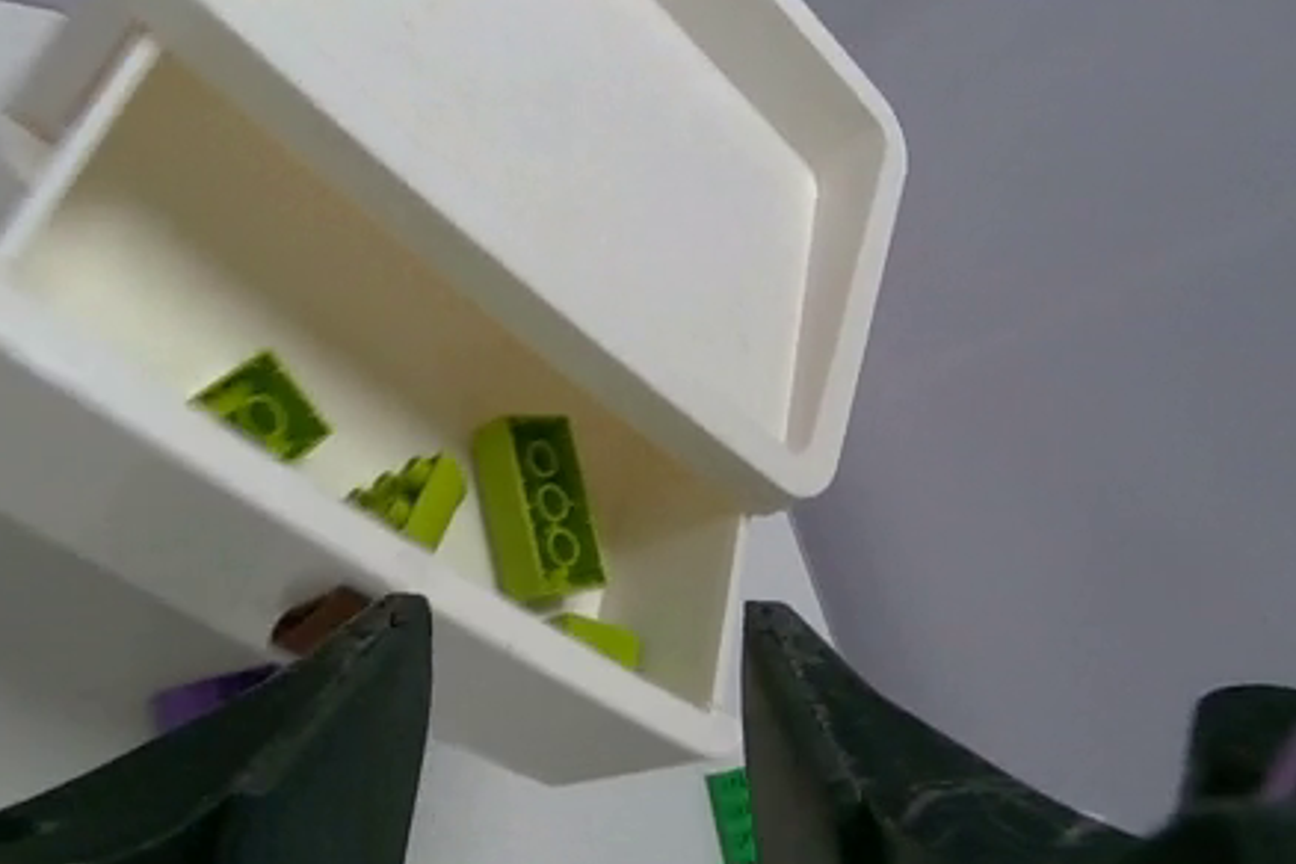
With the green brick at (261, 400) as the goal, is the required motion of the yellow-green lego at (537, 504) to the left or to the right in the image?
left
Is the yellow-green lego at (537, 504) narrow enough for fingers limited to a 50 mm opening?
yep
